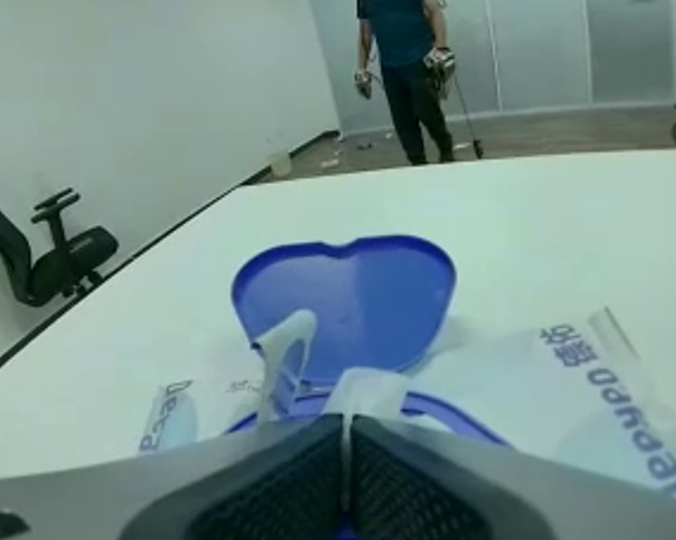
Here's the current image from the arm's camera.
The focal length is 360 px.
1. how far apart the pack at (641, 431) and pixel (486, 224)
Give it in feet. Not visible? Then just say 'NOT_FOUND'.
0.7ft
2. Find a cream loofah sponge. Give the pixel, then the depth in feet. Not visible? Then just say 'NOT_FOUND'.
NOT_FOUND
